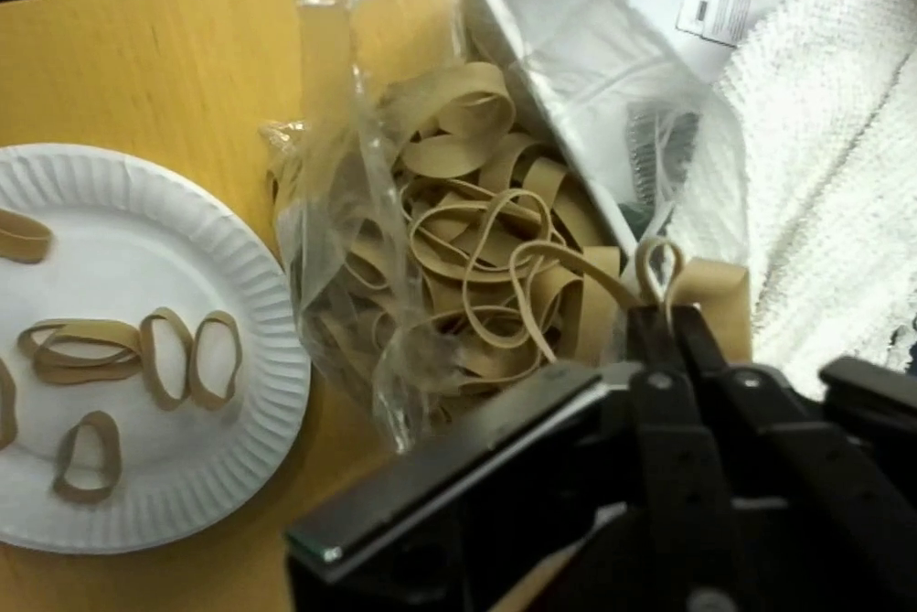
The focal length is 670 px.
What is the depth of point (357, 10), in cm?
35.1
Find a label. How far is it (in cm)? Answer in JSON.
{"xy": [714, 6], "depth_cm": 36.9}
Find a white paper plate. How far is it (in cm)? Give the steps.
Position in the image: (154, 249)
Opposite edges: (139, 159), (139, 548)
Size in the image = 548 - 159 = 389 px
Actual size ≈ 22.0 cm
Depth = focal length * actual size / size in the image = 670 * 22.0 / 389 = 37.9 cm
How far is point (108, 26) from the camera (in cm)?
33.2
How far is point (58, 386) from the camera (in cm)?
36.3
